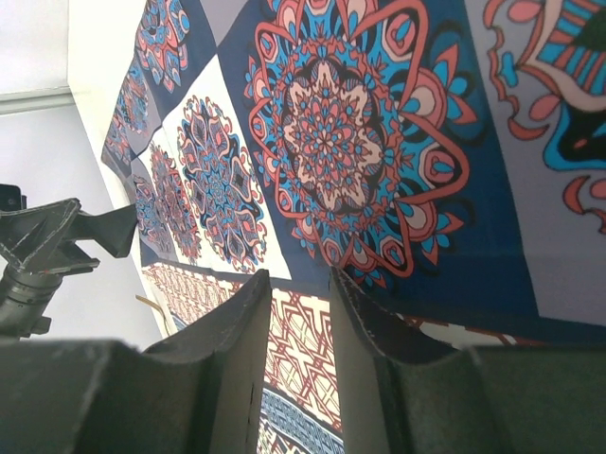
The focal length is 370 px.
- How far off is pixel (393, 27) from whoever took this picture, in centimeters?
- approx. 9 centimeters
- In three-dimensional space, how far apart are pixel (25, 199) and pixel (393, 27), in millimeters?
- approx. 551 millimeters
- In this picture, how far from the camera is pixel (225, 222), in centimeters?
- approx. 23 centimeters
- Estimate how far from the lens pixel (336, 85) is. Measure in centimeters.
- approx. 12 centimeters
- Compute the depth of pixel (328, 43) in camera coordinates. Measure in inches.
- approx. 4 inches
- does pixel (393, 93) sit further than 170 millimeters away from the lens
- no
